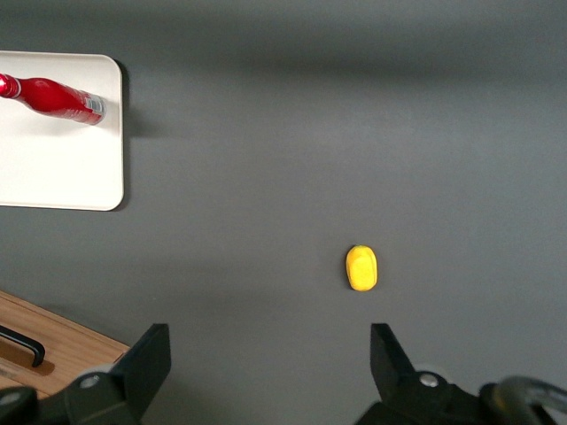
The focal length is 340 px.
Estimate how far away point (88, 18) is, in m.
0.568
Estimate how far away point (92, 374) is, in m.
0.102
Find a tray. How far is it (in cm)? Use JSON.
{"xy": [59, 163], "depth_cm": 59.9}
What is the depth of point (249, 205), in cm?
60.1
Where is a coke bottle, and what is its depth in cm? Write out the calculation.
Position in the image: (50, 97)
Edges: (45, 114), (56, 83)
Apparent size = sqrt((56 - 45)**2 + (114 - 83)**2) = 33 px
Real size ~ 4.7 cm
Depth = focal length * real size / apparent size = 340 * 4.7 / 33 = 48.4 cm
